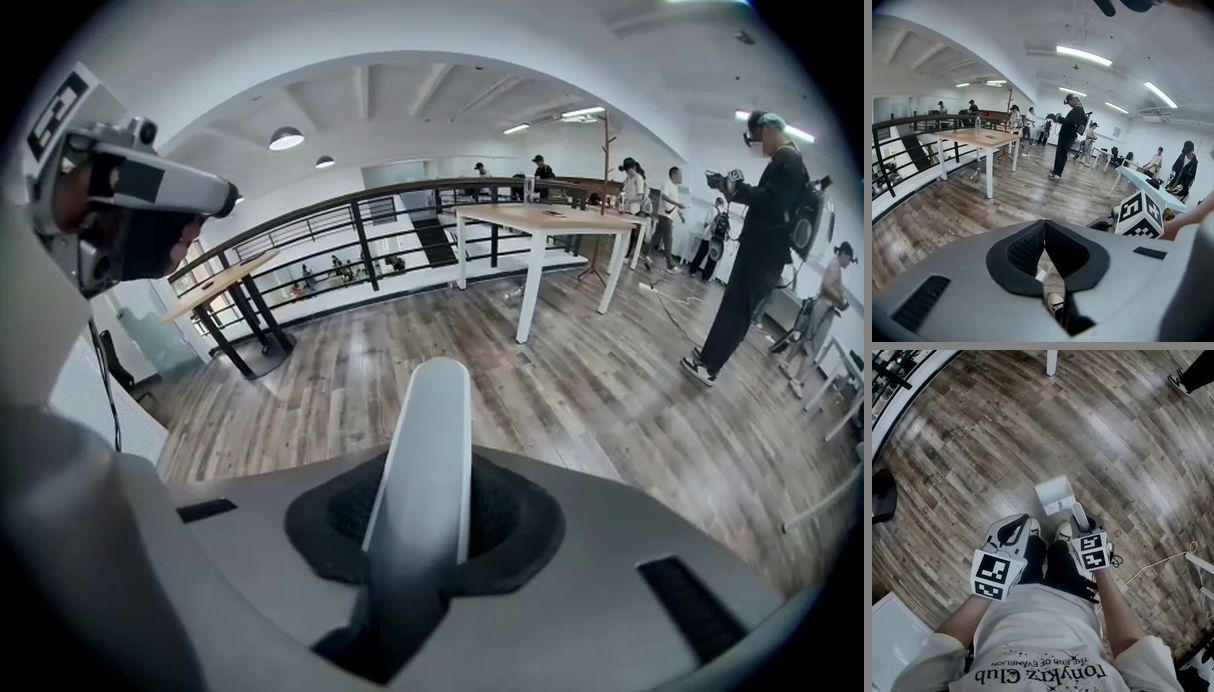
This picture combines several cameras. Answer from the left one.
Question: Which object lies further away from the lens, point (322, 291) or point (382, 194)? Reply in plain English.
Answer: I think point (322, 291).

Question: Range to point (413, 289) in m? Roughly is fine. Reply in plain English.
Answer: About 1.9 m.

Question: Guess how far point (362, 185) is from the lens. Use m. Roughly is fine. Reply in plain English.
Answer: Point (362, 185) sits about 5.5 m away.

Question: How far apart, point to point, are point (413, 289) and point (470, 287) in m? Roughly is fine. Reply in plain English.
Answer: It's about 0.6 m.

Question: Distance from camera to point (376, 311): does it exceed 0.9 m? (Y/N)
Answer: Y

